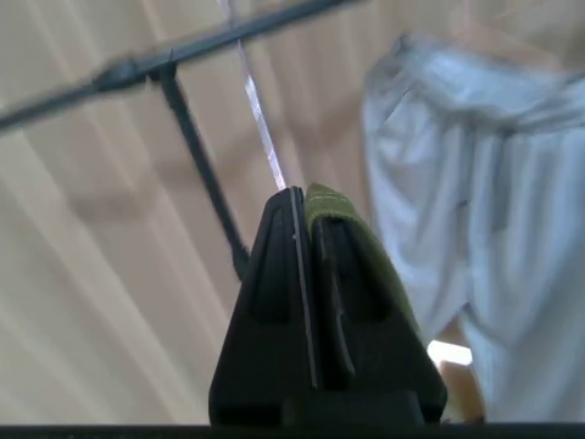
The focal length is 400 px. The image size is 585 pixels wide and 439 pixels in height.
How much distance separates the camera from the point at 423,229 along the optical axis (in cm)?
71.4

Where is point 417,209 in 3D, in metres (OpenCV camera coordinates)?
(0.219, -0.018, 0.711)

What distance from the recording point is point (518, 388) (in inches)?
25.52

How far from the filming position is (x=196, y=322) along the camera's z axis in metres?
0.878

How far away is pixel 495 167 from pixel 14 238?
772 mm

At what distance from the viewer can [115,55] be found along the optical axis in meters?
0.580

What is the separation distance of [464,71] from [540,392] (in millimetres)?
492

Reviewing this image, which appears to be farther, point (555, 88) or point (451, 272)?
point (451, 272)

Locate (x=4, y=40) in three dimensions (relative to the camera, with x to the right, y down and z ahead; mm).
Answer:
(-402, -249, 530)

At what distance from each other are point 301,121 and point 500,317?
45.2 centimetres

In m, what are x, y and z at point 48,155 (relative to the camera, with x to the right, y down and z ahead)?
(-0.398, -0.104, 0.625)

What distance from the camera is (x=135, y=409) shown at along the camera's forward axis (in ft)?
3.204

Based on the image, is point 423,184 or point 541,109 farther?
point 423,184

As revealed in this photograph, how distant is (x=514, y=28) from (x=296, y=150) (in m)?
0.442

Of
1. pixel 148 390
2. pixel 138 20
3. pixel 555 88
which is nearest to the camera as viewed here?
pixel 555 88

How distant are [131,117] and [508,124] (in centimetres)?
53.3

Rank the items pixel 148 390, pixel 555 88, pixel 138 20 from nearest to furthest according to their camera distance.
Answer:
pixel 555 88, pixel 138 20, pixel 148 390

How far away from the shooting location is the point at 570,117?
0.393m

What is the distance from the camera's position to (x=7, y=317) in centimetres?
75.4

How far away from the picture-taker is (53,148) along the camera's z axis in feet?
2.039

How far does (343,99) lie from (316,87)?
60 millimetres

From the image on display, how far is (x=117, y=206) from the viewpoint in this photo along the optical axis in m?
0.695
